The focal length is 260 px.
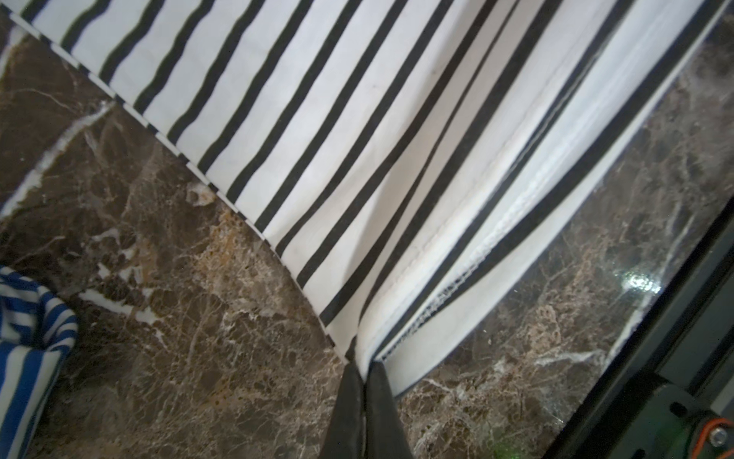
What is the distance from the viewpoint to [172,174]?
0.125 meters

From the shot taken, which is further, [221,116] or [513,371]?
[513,371]

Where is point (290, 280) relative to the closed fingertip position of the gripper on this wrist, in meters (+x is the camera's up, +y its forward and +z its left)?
(0.025, 0.038, 0.038)

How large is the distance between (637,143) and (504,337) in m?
0.117

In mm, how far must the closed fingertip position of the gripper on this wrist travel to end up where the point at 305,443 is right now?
85

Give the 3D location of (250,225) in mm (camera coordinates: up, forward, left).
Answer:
(2, 128, 56)

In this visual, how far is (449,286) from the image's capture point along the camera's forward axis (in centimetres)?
8.8

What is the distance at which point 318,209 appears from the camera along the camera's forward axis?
12.0 centimetres

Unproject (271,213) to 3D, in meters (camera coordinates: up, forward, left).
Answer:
(0.007, 0.123, 0.044)

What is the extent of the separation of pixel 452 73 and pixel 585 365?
16.5 cm

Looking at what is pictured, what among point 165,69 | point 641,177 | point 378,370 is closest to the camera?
point 378,370

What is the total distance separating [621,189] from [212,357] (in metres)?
0.232

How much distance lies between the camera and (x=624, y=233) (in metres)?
0.138

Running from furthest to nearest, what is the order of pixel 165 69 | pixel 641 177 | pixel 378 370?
pixel 641 177 > pixel 165 69 > pixel 378 370

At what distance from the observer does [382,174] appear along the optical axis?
117mm

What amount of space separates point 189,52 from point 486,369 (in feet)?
0.684

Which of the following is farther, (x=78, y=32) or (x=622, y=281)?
(x=622, y=281)

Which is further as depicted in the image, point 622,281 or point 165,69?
point 622,281

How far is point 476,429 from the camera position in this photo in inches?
5.77

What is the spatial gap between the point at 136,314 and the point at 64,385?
5.4 cm

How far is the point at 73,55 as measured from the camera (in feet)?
0.383

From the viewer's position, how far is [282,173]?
120 mm

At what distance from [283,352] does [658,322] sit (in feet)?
0.681

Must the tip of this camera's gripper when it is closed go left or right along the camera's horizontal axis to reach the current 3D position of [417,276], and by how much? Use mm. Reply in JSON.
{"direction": "right", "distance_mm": 18}

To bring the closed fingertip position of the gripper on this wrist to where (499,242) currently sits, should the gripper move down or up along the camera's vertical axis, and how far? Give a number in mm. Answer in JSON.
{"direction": "up", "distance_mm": 46}

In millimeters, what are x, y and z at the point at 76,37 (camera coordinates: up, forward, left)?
(81, 115, 129)

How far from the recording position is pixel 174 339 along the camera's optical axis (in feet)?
0.440
